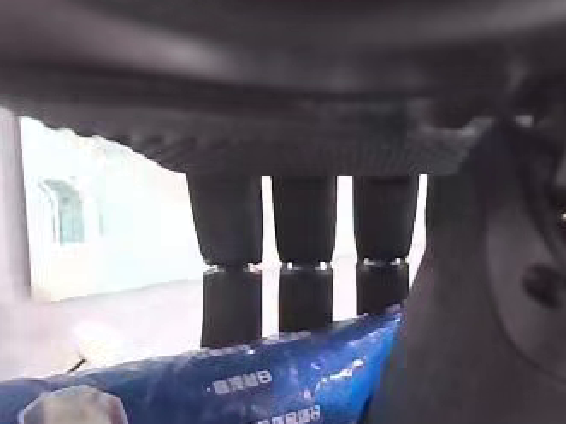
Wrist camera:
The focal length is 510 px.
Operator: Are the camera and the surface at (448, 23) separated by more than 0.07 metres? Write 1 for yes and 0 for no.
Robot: 0
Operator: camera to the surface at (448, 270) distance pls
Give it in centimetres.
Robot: 6.6 centimetres.
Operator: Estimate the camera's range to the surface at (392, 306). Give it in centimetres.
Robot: 12.9 centimetres.
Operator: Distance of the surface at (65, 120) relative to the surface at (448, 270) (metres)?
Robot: 0.051 metres.
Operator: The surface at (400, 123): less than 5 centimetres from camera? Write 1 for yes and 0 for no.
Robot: 0
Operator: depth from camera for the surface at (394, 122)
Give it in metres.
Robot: 0.062 metres.
